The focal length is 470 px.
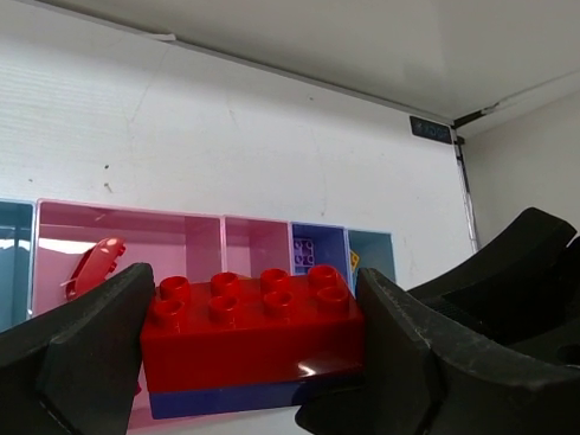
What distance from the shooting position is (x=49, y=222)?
37.4cm

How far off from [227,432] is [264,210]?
0.234 m

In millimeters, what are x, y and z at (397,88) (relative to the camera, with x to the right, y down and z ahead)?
(160, -193, 705)

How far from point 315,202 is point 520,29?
1.088 feet

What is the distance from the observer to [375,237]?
546 mm

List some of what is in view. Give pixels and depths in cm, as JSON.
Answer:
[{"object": "purple brick", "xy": [220, 401], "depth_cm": 13.6}, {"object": "red lego brick", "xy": [255, 318], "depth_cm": 13.2}]

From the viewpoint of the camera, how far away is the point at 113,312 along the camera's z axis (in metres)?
0.110

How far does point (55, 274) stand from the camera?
1.230 feet

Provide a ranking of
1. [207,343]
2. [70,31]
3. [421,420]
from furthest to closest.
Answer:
[70,31]
[207,343]
[421,420]

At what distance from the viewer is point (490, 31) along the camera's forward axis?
58.5 cm

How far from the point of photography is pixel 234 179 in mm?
514

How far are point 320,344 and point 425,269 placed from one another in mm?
590

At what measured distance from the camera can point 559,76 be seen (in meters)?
0.720

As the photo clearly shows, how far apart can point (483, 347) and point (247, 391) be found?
0.247 feet

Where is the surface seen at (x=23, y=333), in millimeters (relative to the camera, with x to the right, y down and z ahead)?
(-52, 23, 87)

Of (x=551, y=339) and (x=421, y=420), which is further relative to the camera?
(x=551, y=339)

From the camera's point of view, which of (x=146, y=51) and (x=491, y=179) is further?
(x=491, y=179)

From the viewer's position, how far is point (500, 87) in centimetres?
73.8
